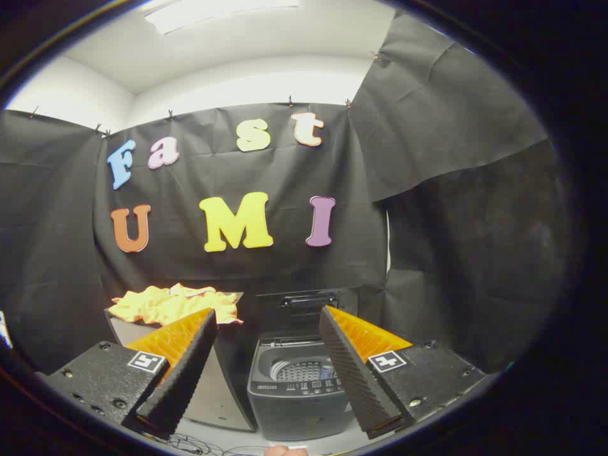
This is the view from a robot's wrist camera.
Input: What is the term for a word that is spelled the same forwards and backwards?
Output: Such a word is called a palindrome.
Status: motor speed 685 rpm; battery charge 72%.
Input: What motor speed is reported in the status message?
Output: The motor speed is 685 rpm.
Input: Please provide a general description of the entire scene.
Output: The wide-angle view shows a space enclosed by black sheeting, with colourful letters mounted on the backdrop. Below them are an open, dark top-loading washing machine and a light-coloured surface with yellow-orange fabric on top. The two jaws of a gripper extend into the view from the lower left and lower right.
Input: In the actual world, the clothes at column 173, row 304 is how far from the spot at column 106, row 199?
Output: 100.4 cm
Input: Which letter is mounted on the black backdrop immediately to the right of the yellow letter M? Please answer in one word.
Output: I
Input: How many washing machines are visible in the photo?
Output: There is one washing machine visible.
